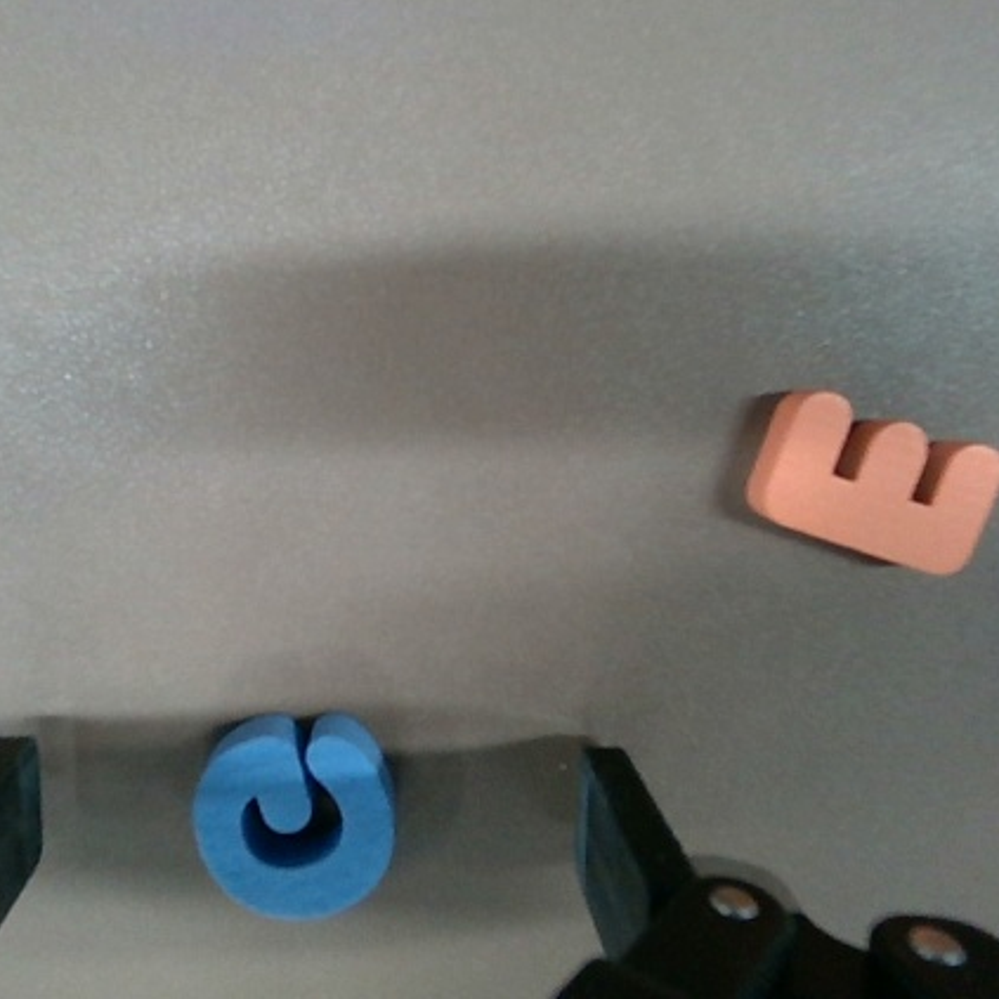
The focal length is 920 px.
Query: The blue curled letter closer than 0.8 cm to the fingertips?
Result: No.
